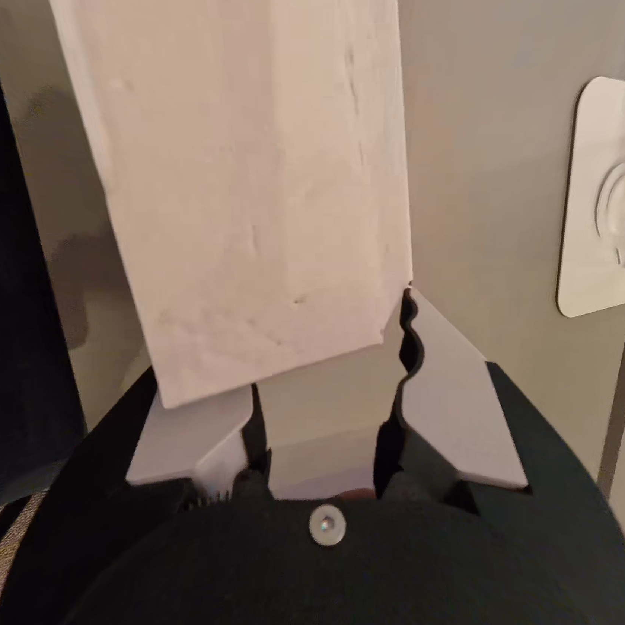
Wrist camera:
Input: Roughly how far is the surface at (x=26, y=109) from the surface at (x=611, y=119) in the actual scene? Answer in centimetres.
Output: 45.3 cm
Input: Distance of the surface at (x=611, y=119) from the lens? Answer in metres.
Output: 0.282 m
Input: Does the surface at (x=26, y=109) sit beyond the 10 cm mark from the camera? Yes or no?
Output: yes
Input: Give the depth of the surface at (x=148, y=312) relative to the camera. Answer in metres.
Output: 0.060 m
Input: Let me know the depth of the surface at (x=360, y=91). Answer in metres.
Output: 0.077 m
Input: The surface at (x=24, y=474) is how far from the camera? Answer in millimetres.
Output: 194 mm
